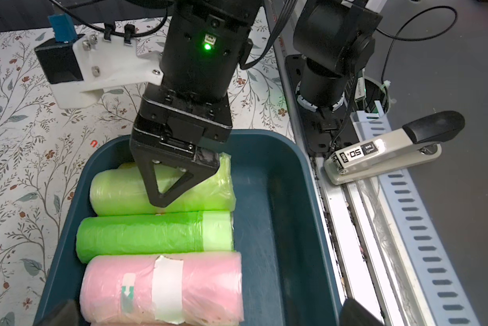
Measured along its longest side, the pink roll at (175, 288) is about 0.13 m.
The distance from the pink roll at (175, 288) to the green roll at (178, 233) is 0.05 m.
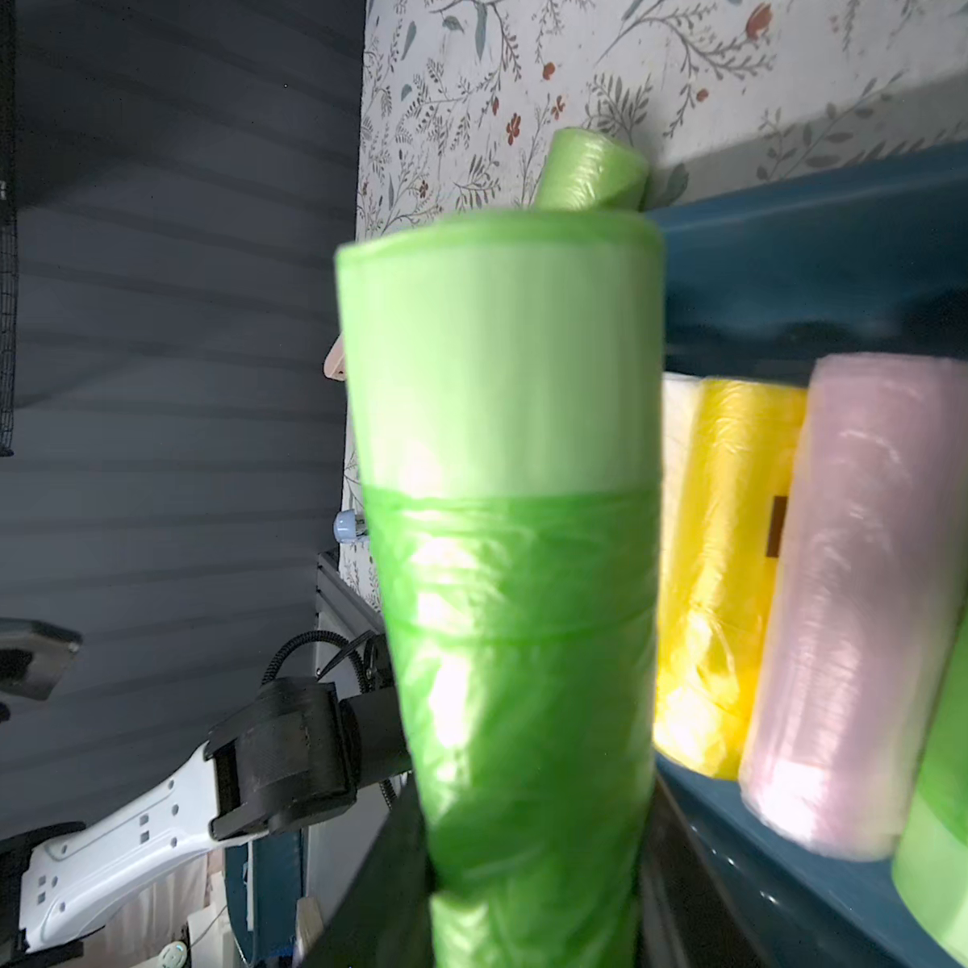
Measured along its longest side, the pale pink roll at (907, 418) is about 0.13 m.
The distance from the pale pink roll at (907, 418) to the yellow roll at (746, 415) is 0.05 m.
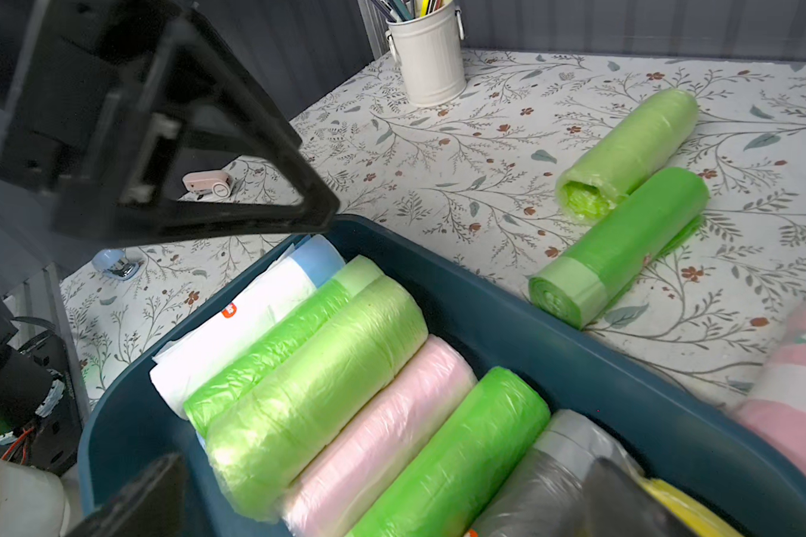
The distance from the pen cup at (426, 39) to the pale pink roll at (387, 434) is 0.47 m.
